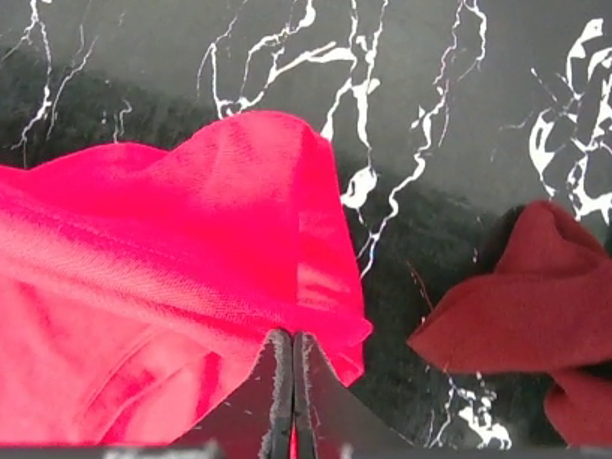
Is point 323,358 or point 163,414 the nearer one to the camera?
point 323,358

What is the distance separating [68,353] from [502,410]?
207 millimetres

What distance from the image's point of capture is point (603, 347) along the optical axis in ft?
0.62

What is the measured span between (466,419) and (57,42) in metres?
0.27

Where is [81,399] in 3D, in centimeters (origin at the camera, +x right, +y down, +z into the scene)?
(-10.5, 8.0, 26.7)

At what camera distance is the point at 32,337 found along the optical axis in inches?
10.66

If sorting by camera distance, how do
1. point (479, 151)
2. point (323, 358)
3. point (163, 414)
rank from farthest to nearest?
1. point (479, 151)
2. point (163, 414)
3. point (323, 358)

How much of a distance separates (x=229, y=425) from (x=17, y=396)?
22.9 cm

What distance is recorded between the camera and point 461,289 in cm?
24.0

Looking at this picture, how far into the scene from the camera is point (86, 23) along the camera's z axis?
288 millimetres

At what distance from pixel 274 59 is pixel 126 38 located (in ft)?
0.24

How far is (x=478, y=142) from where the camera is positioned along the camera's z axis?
0.930ft

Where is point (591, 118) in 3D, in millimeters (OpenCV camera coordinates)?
(137, -53, 284)

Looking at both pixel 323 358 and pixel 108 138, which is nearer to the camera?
pixel 323 358

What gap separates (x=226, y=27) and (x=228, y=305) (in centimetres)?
17.3

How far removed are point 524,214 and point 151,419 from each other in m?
0.19

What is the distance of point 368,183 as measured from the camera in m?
0.28

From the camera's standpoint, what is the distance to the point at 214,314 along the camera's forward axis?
164mm

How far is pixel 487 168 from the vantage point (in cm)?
28.3

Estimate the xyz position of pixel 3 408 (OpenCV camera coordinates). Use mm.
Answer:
(-144, 85, 271)

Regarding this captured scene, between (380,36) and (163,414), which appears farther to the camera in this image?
(380,36)

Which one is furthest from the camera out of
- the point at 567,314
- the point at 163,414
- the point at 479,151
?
the point at 479,151

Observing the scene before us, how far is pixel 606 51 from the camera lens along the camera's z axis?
0.29 meters
